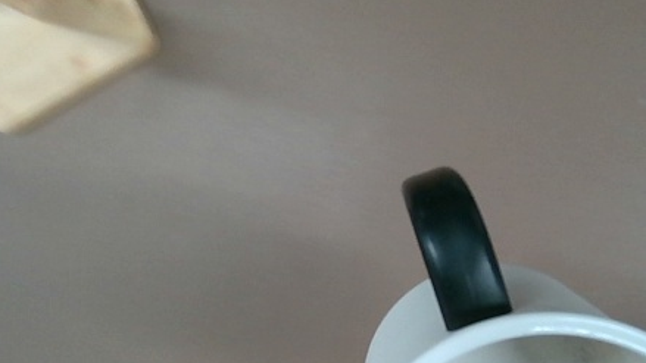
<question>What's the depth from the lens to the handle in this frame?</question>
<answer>About 13.2 centimeters.</answer>
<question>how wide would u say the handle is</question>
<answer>I'd say 1.6 centimeters.</answer>
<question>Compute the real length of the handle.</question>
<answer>Maybe 3.8 centimeters.</answer>
